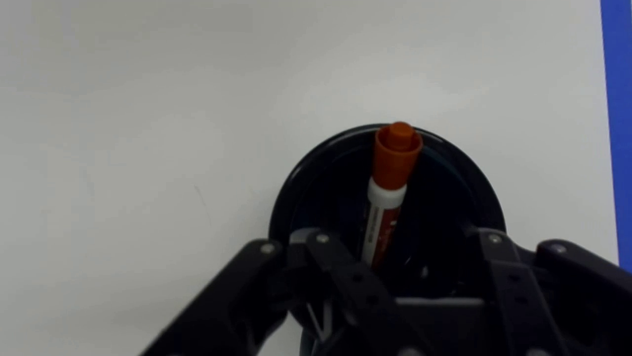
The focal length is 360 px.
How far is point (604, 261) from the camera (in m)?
0.11
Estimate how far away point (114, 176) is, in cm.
24.0
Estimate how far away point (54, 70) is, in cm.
23.9
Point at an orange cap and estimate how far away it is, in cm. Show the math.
Position in the image: (398, 140)
Edges: (394, 189), (400, 121)
Size in pixels = sqrt((400 - 394)^2 + (189 - 121)^2) = 68 px
True size: about 2.7 cm
Distance = focal length * true size / size in pixels = 360 * 2.7 / 68 = 14.3 cm
